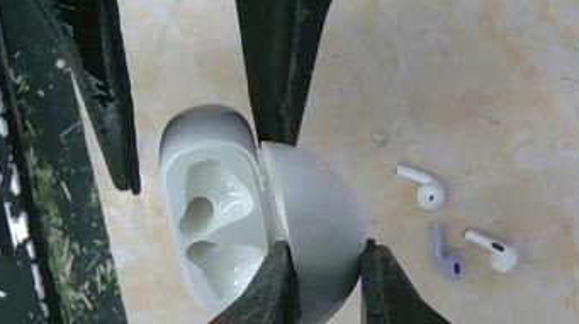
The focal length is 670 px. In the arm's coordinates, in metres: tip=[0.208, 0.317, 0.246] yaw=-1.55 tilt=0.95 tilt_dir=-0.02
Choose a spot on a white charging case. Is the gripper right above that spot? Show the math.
White charging case: at (241, 195)
Where the gripper would land: (339, 256)
Gap right in the picture ≈ -0.021 m
Gap up in the picture ≈ 0.013 m
Picture right, in the arm's axes = (cos(yaw), sin(yaw)) = (cos(-1.55), sin(-1.55)) = (0.021, -1.000)
Picture up, in the arm's axes = (-sin(yaw), cos(yaw)) = (1.000, 0.021)
Move = gap right * picture right + gap up * picture up = -0.021 * (0.021, -1.000) + 0.013 * (1.000, 0.021) = (0.013, 0.021) m
Target = tip + move = (0.208, 0.317) + (0.013, 0.021) = (0.221, 0.338) m
Length of the move = sqrt(0.013^2 + 0.021^2) = 0.025 m
Lined up (within 0.02 m)? 0.025 >= 0.02, so no
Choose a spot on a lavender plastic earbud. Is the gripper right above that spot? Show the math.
Lavender plastic earbud: at (449, 263)
Where the gripper would land: (339, 256)
Gap right in the picture ≈ 0.072 m
Gap up in the picture ≈ -0.017 m
Picture right, in the arm's axes = (cos(yaw), sin(yaw)) = (cos(-1.55), sin(-1.55)) = (0.021, -1.000)
Picture up, in the arm's axes = (-sin(yaw), cos(yaw)) = (1.000, 0.021)
Move = gap right * picture right + gap up * picture up = 0.072 * (0.021, -1.000) + (-0.017) * (1.000, 0.021) = (-0.015, -0.072) m
Target = tip + move = (0.208, 0.317) + (-0.015, -0.072) = (0.193, 0.245) m
Length of the move = sqrt((-0.015)^2 + (-0.072)^2) = 0.074 m
Lined up (within 0.02 m)? 0.074 >= 0.02, so no
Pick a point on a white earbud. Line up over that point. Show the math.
White earbud: at (430, 195)
Where the gripper would land: (339, 256)
Gap right in the picture ≈ 0.061 m
Gap up in the picture ≈ 0.021 m
Picture right, in the arm's axes = (cos(yaw), sin(yaw)) = (cos(-1.55), sin(-1.55)) = (0.021, -1.000)
Picture up, in the arm's axes = (-sin(yaw), cos(yaw)) = (1.000, 0.021)
Move = gap right * picture right + gap up * picture up = 0.061 * (0.021, -1.000) + 0.021 * (1.000, 0.021) = (0.022, -0.061) m
Target = tip + move = (0.208, 0.317) + (0.022, -0.061) = (0.230, 0.256) m
Length of the move = sqrt(0.022^2 + (-0.061)^2) = 0.065 m
Lined up before the move (within 0.02 m)? 0.065 >= 0.02, so no
